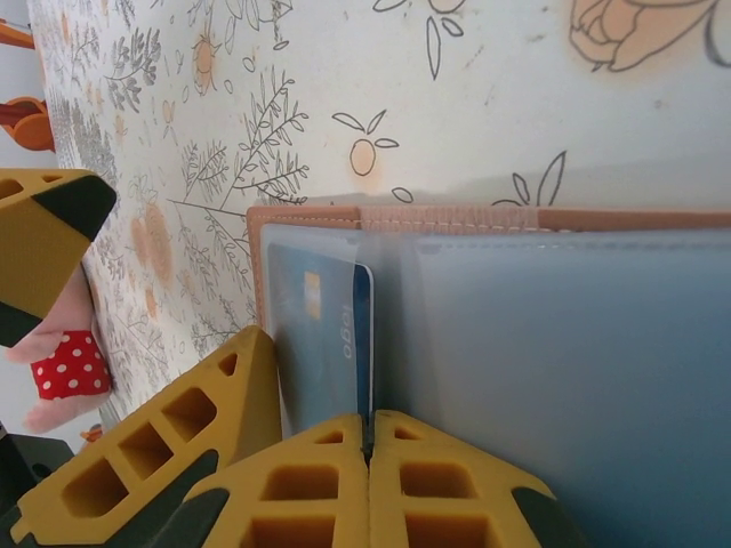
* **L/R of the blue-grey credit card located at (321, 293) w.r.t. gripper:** Left
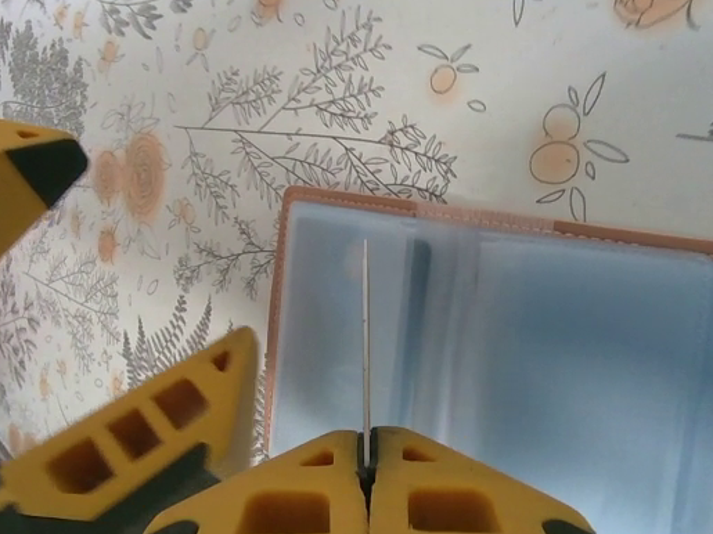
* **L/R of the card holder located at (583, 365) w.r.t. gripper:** Right
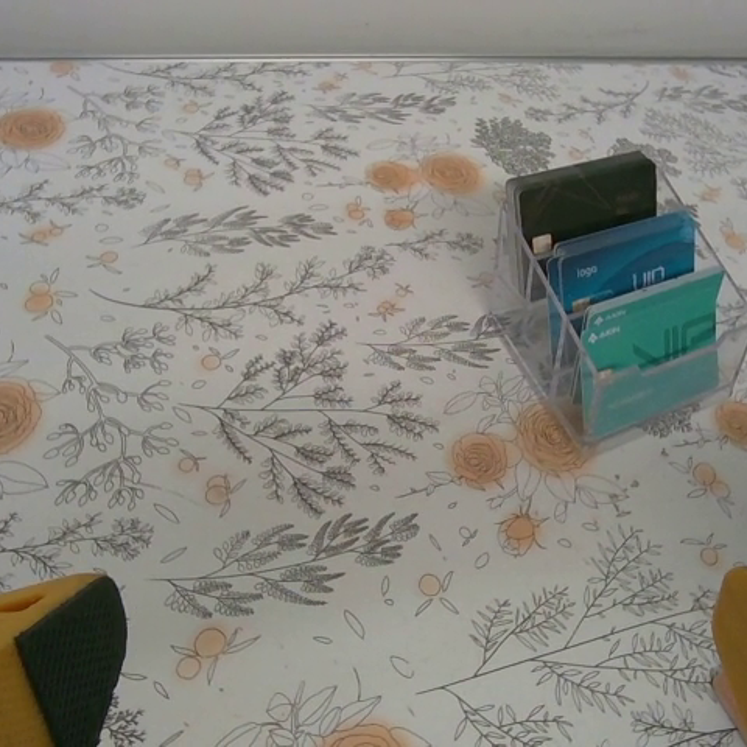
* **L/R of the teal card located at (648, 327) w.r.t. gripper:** Right
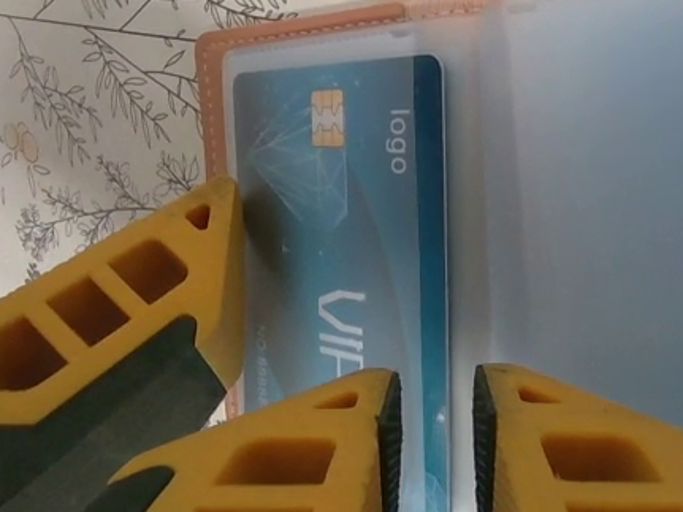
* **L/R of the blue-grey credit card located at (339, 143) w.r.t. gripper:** Left
